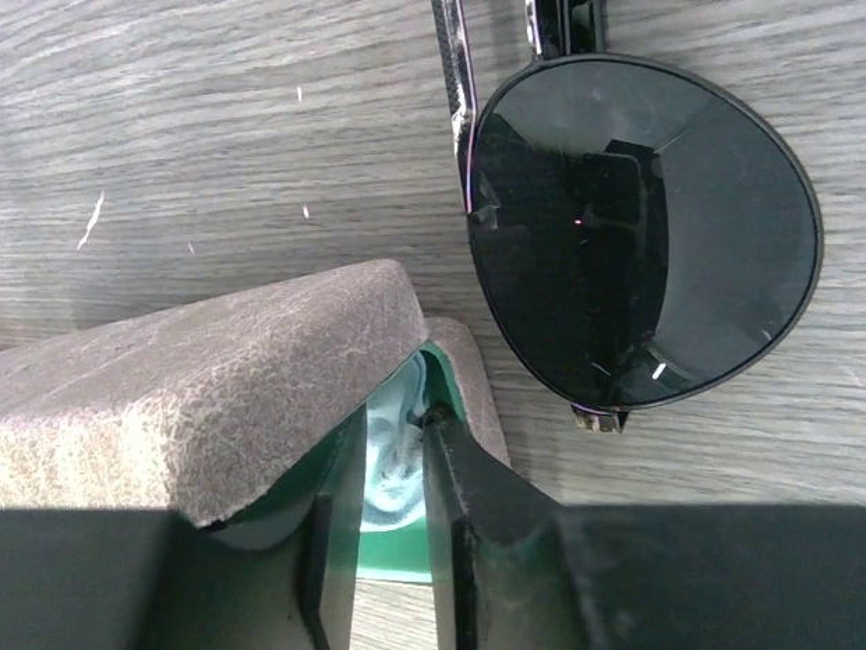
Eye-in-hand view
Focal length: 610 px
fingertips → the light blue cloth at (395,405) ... 0.3 inches
